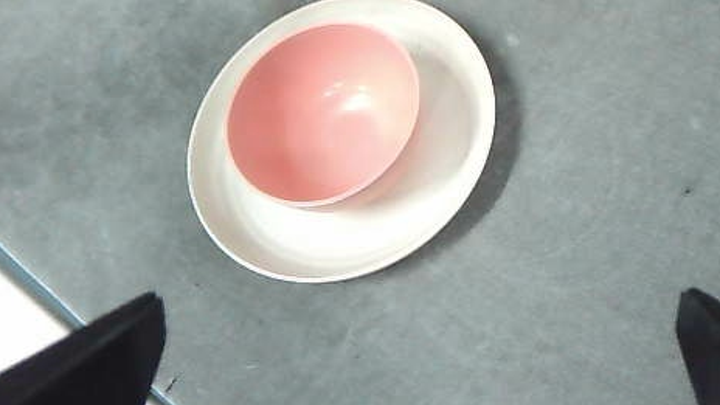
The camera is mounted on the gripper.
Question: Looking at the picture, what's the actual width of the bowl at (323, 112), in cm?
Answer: 12.1 cm

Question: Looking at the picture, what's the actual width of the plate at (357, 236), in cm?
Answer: 20.3 cm

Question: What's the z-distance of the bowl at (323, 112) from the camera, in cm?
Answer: 45.9 cm

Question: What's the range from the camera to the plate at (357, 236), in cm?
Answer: 41.9 cm

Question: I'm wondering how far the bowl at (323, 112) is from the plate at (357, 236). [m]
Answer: 0.090 m

